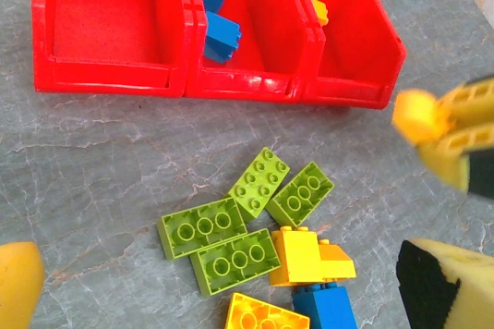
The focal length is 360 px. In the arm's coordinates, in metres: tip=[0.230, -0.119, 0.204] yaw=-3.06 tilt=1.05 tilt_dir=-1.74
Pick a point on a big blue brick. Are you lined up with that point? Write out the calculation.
Big blue brick: pixel (223, 33)
Going straight down, the gripper lands at: (110, 311)
Gap right in the picture ≈ 0.072 m
Gap up in the picture ≈ 0.249 m
Picture right, in the arm's axes = (cos(yaw), sin(yaw)) = (cos(-3.06), sin(-3.06)) = (-0.997, -0.082)
Picture up, in the arm's axes = (-sin(yaw), cos(yaw)) = (0.082, -0.997)
Move = gap right × picture right + gap up × picture up = 0.072 × (-0.997, -0.082) + 0.249 × (0.082, -0.997) = (-0.051, -0.254) m
Goal = tip + move = (0.230, -0.119) + (-0.051, -0.254) = (0.179, -0.373) m
Distance to move = √((-0.051)² + (-0.254)²) = 0.259 m
Lined up (within 0.02 m)? 0.259 ≥ 0.02, so no
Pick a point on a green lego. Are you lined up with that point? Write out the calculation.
Green lego: pixel (302, 195)
Going straight down, the gripper lands at: (110, 311)
Gap right in the picture ≈ 0.155 m
Gap up in the picture ≈ 0.098 m
Picture right, in the arm's axes = (cos(yaw), sin(yaw)) = (cos(-3.06), sin(-3.06)) = (-0.997, -0.082)
Picture up, in the arm's axes = (-sin(yaw), cos(yaw)) = (0.082, -0.997)
Move = gap right × picture right + gap up × picture up = 0.155 × (-0.997, -0.082) + 0.098 × (0.082, -0.997) = (-0.146, -0.110) m
Goal = tip + move = (0.230, -0.119) + (-0.146, -0.110) = (0.084, -0.229) m
Distance to move = √((-0.146)² + (-0.110)²) = 0.183 m
Lined up (within 0.02 m)? 0.183 ≥ 0.02, so no
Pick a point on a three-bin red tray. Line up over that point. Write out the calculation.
Three-bin red tray: pixel (119, 18)
Going straight down, the gripper lands at: (110, 311)
Gap right in the picture ≈ -0.030 m (as if seen from straight overhead; perspective puts the point's pixel right of the landing spot)
Gap up in the picture ≈ 0.267 m
Picture right, in the arm's axes = (cos(yaw), sin(yaw)) = (cos(-3.06), sin(-3.06)) = (-0.997, -0.082)
Picture up, in the arm's axes = (-sin(yaw), cos(yaw)) = (0.082, -0.997)
Move = gap right × picture right + gap up × picture up = -0.030 × (-0.997, -0.082) + 0.267 × (0.082, -0.997) = (0.052, -0.264) m
Goal = tip + move = (0.230, -0.119) + (0.052, -0.264) = (0.282, -0.383) m
Distance to move = √(0.052² + (-0.264)²) = 0.269 m
Lined up before moving (within 0.02 m)? 0.269 ≥ 0.02, so no
